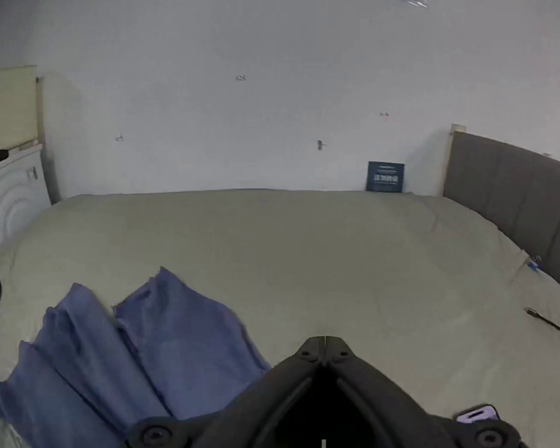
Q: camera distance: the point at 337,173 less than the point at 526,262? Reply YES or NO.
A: NO
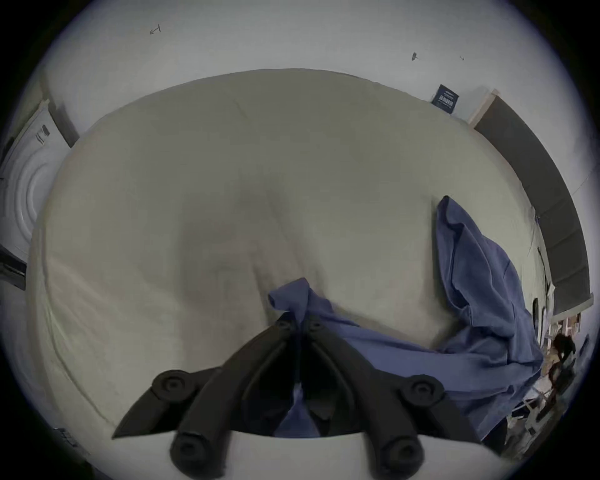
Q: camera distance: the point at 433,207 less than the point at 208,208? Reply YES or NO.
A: NO
